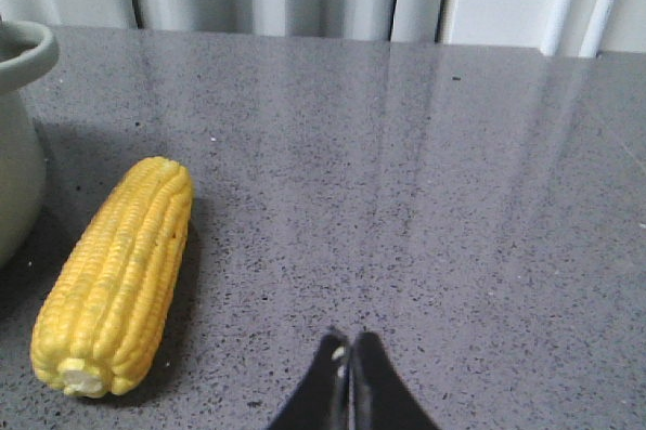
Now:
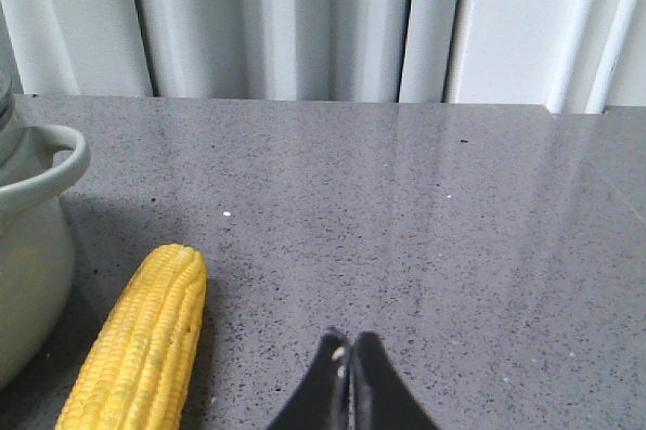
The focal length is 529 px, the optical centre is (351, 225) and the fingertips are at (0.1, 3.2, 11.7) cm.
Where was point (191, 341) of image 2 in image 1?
[176, 247]
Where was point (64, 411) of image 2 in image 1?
[46, 302]
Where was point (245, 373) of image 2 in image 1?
[232, 283]
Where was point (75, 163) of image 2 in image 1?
[40, 54]
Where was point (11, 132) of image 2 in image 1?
out of view
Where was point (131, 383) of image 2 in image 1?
[114, 277]
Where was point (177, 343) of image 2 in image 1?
[162, 246]
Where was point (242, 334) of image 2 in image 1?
[228, 248]
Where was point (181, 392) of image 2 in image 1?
[167, 293]
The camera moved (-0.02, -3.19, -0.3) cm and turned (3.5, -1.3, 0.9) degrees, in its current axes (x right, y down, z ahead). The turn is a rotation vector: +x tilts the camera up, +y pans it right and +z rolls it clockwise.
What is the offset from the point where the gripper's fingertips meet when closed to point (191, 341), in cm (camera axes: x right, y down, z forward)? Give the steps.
Match in image 1: (176, 247)
Lens distortion: small
Corrected for the turn = (176, 247) rotated by (-3.5, 1.3, -0.9) degrees = (189, 282)
Shift in y = 282 - 341 = -59 px
Pixels from centre = 282 - 225 = 57 px
Depth = (focal length * move down - pixels from centre * move ahead) / shift = (529 * (-3.19) - 57 * (-0.3)) / (-59) = (-1687.51 - (-17.1)) / (-59) = -1670.41 / (-59) = 28.3 cm
Right of the camera = (x - centre x) * depth / focal length = (191 - 351) * 28.3 / 529 = -8.6 cm
Down from the camera = (y - centre y) * depth / focal length = (341 - 225) * 28.3 / 529 = 6.2 cm
Offset = (right, down, depth) - fingertips = (-8.6, 6.2, 28.3) - (0.1, 3.2, 11.7) = (-8.7, 3.0, 16.6) cm
Between the fingers? no
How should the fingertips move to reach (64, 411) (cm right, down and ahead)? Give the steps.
Match in image 1: (46, 302)
Lens distortion: small
Corrected for the turn = (46, 302) rotated by (-3.5, 1.3, -0.9) degrees = (60, 339)
Shift in y = 339 - 411 = -72 px
Pixels from centre = 339 - 225 = 114 px
Depth = (focal length * move down - pixels from centre * move ahead) / shift = (529 * (-3.19) - 114 * (-0.3)) / (-72) = (-1687.51 - (-34.2)) / (-72) = -1653.31 / (-72) = 23.0 cm
Right of the camera ≈ -12.3 cm
Down from the camera ≈ 8.0 cm
Offset = (right, down, depth) - fingertips = (-12.3, 8.0, 23.0) - (0.1, 3.2, 11.7) = (-12.4, 4.8, 11.3) cm
Between the fingers? no
